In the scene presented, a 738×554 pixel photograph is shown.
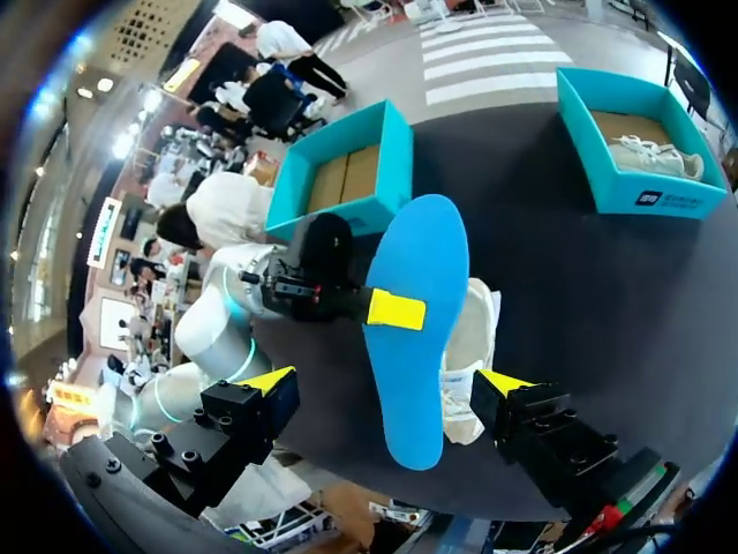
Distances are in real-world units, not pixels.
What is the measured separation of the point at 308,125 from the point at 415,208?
9.913ft

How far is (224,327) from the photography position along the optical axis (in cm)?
26.5

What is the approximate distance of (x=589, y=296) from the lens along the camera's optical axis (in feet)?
1.039

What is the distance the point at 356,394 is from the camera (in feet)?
1.690

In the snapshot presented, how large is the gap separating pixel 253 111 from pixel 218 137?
2.259 m

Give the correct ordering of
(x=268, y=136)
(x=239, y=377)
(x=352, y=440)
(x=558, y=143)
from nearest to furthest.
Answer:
(x=239, y=377) < (x=558, y=143) < (x=352, y=440) < (x=268, y=136)

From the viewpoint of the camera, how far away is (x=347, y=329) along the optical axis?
22.09 inches

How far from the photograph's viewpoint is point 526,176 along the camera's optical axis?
408mm

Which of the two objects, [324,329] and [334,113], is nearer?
[324,329]

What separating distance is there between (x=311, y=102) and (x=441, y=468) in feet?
11.866

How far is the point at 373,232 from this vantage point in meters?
0.565

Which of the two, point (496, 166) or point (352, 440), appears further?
point (352, 440)

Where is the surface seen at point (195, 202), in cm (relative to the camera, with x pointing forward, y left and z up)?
(78.5, 83.9, 35.9)

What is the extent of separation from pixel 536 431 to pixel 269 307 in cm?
25.8

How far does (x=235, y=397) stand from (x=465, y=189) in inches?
20.65

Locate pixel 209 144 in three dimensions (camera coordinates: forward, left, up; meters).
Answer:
(2.739, 2.926, 2.311)

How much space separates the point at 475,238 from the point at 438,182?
0.534ft

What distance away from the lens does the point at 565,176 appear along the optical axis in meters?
0.361

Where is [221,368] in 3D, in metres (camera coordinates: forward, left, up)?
(0.260, 0.221, -0.114)

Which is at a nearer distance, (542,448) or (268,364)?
(542,448)

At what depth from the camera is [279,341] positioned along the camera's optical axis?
683 millimetres

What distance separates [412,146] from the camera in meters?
0.559

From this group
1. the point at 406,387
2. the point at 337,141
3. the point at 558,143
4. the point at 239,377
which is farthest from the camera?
the point at 337,141
